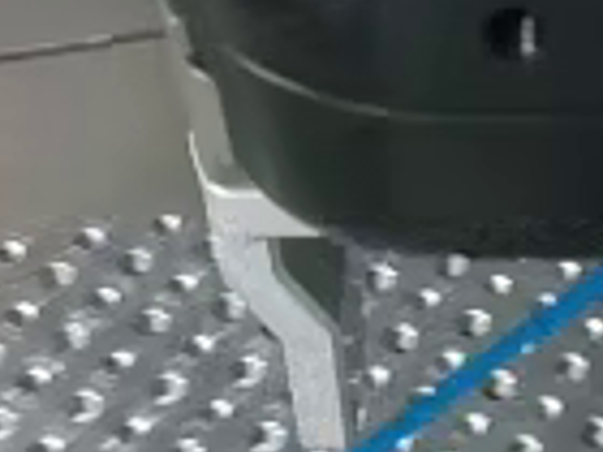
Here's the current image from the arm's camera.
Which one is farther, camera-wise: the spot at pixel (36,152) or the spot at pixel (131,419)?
The spot at pixel (36,152)

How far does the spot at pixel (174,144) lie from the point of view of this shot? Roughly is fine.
15 in

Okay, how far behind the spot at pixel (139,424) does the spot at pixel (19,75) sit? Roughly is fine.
3 in

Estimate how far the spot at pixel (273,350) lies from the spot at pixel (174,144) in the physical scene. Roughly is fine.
3 in

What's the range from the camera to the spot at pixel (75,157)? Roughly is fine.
15 in

